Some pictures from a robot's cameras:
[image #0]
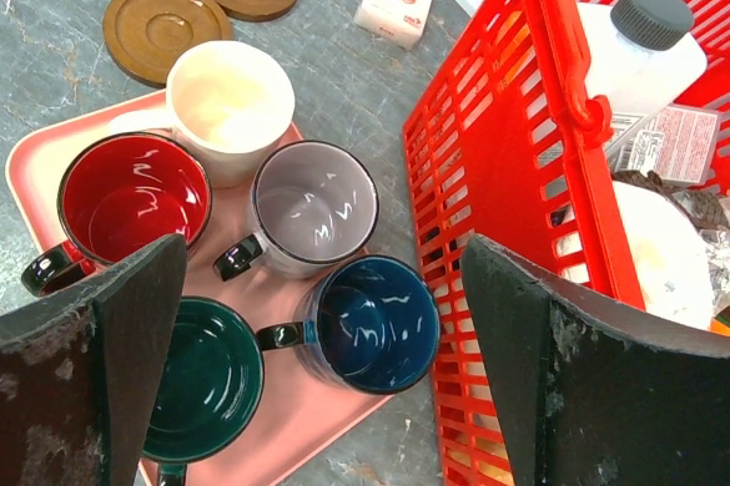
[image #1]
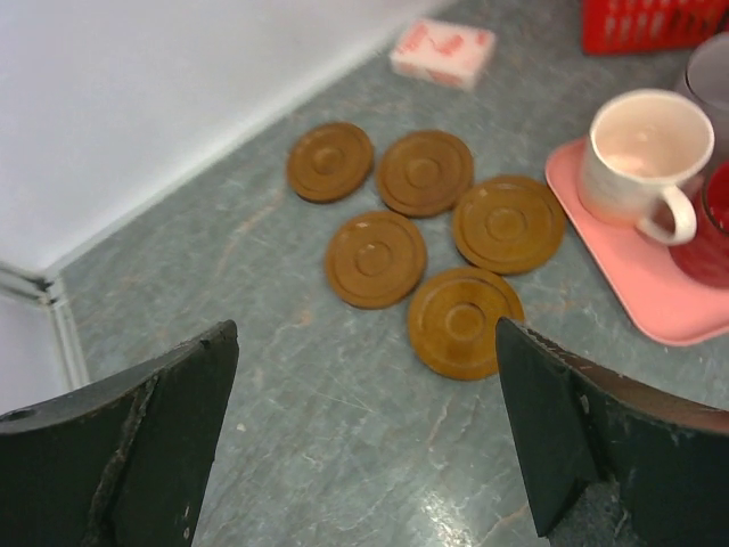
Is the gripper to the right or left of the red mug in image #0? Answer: Right
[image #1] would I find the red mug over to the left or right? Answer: Right
